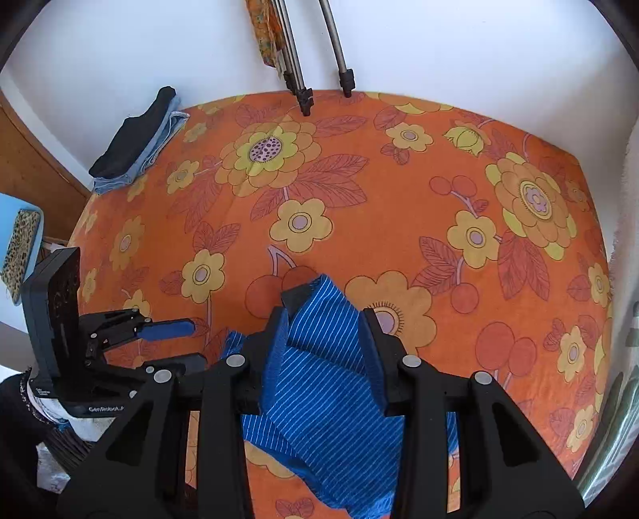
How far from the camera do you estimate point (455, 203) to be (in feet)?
0.839

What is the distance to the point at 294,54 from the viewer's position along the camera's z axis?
0.263 m

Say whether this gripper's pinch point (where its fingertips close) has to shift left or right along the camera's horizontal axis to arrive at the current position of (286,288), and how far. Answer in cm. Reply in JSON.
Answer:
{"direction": "left", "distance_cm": 3.6}

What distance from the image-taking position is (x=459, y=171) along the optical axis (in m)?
0.274

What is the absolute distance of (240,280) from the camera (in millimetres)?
258

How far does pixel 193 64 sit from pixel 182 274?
460 mm

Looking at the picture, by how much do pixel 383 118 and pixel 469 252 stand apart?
9.53 inches

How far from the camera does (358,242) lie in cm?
25.5

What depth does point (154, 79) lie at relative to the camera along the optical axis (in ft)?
1.300

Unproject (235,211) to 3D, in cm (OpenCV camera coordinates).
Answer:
(-11.0, -5.2, 30.0)

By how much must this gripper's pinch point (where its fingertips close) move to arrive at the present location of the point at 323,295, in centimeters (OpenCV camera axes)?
(0.1, 0.2, 8.8)

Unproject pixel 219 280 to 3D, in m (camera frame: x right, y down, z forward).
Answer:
(-0.115, 0.032, 0.263)

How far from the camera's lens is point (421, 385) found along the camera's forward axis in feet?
0.211

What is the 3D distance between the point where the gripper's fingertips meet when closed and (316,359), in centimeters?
7.5

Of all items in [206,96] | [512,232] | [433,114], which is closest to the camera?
[512,232]

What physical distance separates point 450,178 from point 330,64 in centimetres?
28.5

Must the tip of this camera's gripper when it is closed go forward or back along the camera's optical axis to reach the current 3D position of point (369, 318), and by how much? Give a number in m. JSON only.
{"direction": "back", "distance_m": 0.022}

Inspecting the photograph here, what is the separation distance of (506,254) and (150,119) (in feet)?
2.321

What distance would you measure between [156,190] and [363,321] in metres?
0.432

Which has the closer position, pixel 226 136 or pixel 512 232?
pixel 512 232

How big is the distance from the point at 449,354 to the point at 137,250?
0.439 m

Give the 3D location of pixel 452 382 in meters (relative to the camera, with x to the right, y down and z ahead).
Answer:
(0.045, 0.044, 0.066)

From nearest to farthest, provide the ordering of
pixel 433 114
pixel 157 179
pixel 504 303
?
pixel 504 303, pixel 433 114, pixel 157 179

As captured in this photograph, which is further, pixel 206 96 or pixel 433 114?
pixel 206 96

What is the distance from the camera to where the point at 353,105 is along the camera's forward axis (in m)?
0.359

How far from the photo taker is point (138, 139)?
388mm

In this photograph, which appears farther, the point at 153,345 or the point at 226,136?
the point at 226,136
